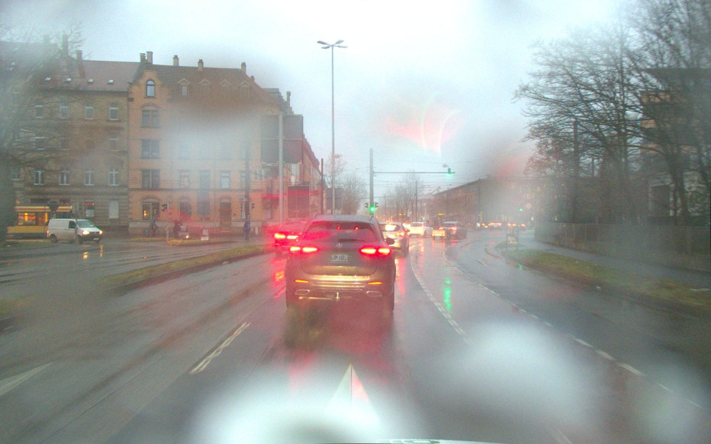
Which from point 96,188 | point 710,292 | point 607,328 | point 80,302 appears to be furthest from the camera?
point 96,188

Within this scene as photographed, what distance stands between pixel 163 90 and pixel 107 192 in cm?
1297

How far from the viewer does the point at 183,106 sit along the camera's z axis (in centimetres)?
7049

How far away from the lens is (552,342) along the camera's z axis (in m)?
8.02

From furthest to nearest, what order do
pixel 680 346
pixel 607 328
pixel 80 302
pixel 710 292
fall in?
pixel 710 292, pixel 80 302, pixel 607 328, pixel 680 346

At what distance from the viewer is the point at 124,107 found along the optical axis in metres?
69.3

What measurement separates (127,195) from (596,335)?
67903 millimetres

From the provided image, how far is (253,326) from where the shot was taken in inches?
353

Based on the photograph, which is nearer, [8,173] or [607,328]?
[607,328]

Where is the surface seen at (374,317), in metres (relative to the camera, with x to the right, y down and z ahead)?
(0.21, 1.45, 9.22)

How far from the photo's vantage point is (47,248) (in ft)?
133

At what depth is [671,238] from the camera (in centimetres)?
1983

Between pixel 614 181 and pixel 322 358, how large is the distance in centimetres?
2425

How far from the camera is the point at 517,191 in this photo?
1204 inches

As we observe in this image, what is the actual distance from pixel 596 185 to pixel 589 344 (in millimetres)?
22871

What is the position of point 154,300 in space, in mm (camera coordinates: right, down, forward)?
(-4060, 1546, 11724)

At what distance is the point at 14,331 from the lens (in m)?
8.26

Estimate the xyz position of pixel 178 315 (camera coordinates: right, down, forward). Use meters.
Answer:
(-3.06, 1.56, 10.02)

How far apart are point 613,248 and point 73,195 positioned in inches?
2396

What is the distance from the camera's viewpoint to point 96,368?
6401 mm

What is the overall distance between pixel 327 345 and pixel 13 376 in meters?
4.30

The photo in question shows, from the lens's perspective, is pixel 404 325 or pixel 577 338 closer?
pixel 577 338
